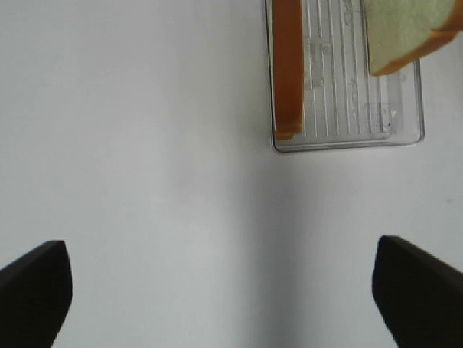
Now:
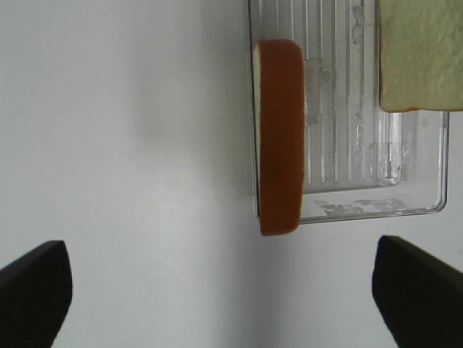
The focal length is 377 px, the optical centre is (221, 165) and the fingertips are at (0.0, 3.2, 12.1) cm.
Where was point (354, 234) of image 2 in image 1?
[354, 179]
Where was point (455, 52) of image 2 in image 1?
[412, 6]
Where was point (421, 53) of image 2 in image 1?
[392, 16]
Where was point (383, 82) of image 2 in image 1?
[370, 52]
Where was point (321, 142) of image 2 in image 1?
[323, 102]
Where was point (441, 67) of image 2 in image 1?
[405, 20]
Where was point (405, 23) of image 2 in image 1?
[380, 1]
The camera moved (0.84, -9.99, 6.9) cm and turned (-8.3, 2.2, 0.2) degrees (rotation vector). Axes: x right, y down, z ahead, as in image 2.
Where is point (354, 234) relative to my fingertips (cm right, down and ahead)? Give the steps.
Same point in image 1: (354, 179)
Lens distortion: small
Without the rotation = (354, 179) rotated by (8.3, -2.2, -0.2) degrees = (339, 124)
Parallax in y = 124 - 234 = -110 px
Pixels from centre = 124 - 165 = -41 px
Depth = (focal length * move down - pixels from centre * move ahead) / parallax = (377 * (-9.99) - (-41) * 6.9) / (-110) = (-3766.23 - (-282.9)) / (-110) = -3483.33 / (-110) = 31.7 cm
Right of the camera = (x - centre x) * depth / focal length = (354 - 221) * 31.7 / 377 = 11.2 cm
Down from the camera = (y - centre y) * depth / focal length = (234 - 165) * 31.7 / 377 = 5.8 cm
From the fingertips = (right, down, depth) - fingertips = (11.2, 5.8, 31.7) - (0.0, 3.2, 12.1) = (11.2, 2.6, 19.6) cm
Is that point where the fingertips would close? no
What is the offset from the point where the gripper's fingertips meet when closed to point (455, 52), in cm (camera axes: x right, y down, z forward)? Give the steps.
Same point in image 1: (412, 6)
Lens distortion: small
Without the rotation = (412, 6) rotated by (8.3, -2.2, -0.2) degrees = (407, -60)
Parallax in y = -60 - 52 = -112 px
Pixels from centre = -60 - 165 = -225 px
Depth = (focal length * move down - pixels from centre * move ahead) / parallax = (377 * (-9.99) - (-225) * 6.9) / (-112) = (-3766.23 - (-1552.5)) / (-112) = -2213.73 / (-112) = 19.8 cm
Right of the camera ≈ 12.1 cm
Down from the camera ≈ -5.9 cm
From the fingertips = (right, down, depth) - fingertips = (12.1, -5.9, 19.8) - (0.0, 3.2, 12.1) = (12.1, -9.1, 7.7) cm
Is that point where the fingertips would close? no
